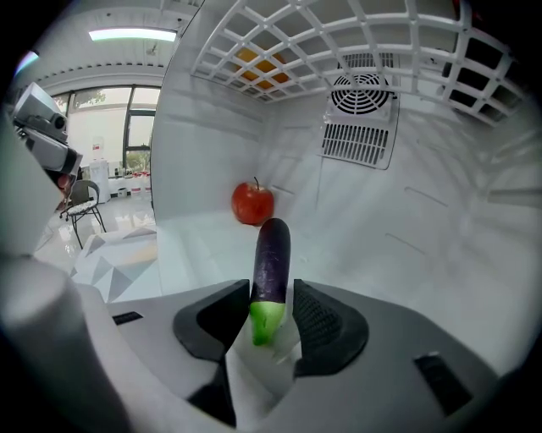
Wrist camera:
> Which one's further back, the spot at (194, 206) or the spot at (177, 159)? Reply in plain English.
Probably the spot at (194, 206).
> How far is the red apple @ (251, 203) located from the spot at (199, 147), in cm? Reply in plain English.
~13.0 cm
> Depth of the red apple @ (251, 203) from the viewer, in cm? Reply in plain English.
About 21.8 cm from the camera.
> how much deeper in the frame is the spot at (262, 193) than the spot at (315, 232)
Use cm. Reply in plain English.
Close to 3.0 cm.
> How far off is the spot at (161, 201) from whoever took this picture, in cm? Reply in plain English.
17.3 cm or so.
